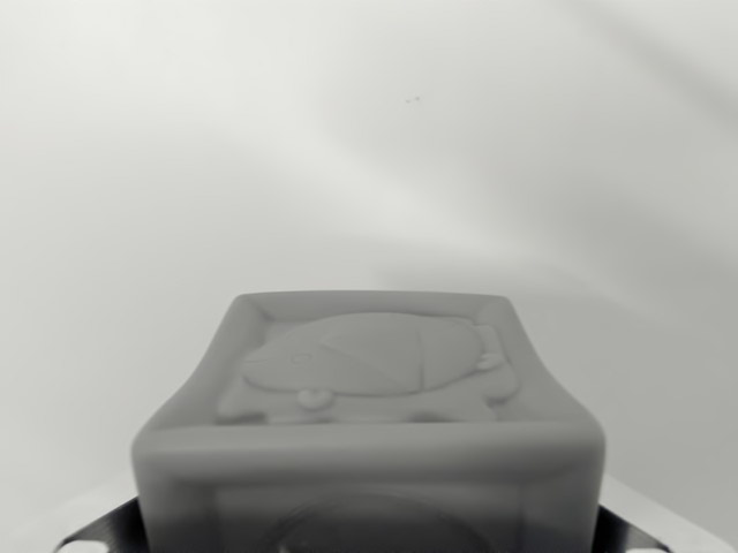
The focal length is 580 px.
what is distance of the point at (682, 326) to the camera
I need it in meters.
0.175
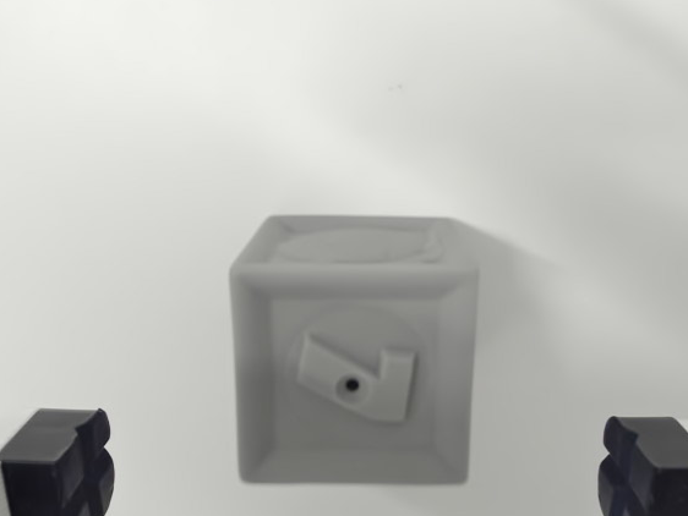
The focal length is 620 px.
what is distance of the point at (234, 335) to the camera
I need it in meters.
0.134
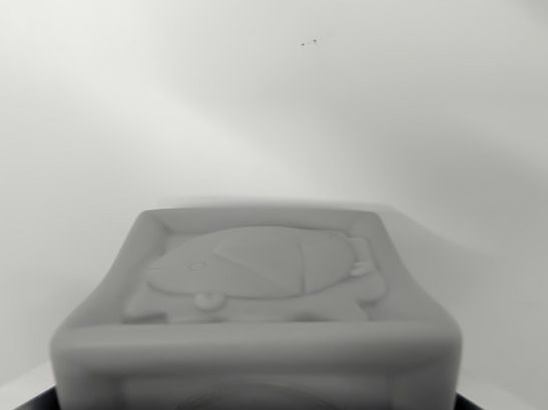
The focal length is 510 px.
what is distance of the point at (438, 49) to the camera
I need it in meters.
0.115
